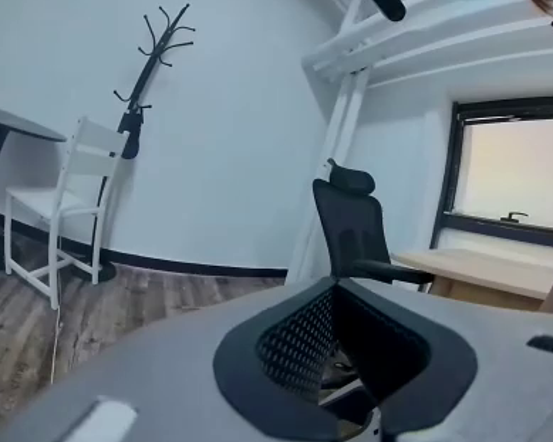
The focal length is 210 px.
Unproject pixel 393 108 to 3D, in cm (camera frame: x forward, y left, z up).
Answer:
(134.1, -87.8, 85.6)

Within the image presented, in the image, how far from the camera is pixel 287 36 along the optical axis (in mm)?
1536

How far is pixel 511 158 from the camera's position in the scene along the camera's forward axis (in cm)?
80.2

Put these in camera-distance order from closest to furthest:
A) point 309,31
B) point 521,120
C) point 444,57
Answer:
1. point 521,120
2. point 444,57
3. point 309,31

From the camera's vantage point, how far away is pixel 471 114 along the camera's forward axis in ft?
3.252

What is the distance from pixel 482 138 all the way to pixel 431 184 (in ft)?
1.810

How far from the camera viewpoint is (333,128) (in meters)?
1.608

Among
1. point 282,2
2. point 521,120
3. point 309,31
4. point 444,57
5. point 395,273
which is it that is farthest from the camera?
point 309,31

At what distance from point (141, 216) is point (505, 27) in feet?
8.705

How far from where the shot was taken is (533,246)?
0.695 meters

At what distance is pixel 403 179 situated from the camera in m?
1.223

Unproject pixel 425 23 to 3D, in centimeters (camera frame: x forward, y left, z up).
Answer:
(73.3, -84.5, 118.0)

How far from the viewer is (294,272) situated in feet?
6.328

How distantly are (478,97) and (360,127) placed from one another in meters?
0.994

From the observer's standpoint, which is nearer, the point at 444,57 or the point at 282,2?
the point at 444,57

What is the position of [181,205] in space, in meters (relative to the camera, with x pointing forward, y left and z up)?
(1.603, 0.693, 0.093)

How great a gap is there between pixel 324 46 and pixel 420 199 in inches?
56.22

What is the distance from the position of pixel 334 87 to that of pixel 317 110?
36.6cm

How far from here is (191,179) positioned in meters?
1.582

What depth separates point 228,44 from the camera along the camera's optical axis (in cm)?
137.9

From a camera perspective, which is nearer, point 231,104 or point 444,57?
point 444,57

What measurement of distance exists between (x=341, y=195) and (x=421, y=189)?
1.761ft

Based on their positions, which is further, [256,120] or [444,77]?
[256,120]
